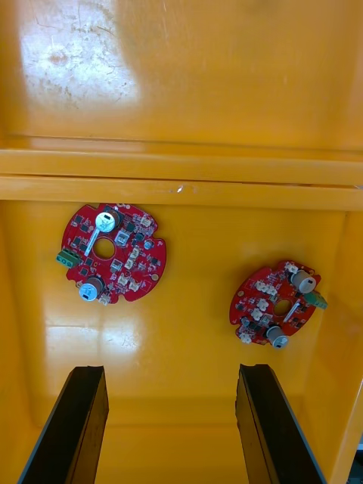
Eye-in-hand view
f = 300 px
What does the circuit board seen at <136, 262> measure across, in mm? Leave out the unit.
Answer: 92
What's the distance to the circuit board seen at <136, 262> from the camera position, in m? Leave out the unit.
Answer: 0.255
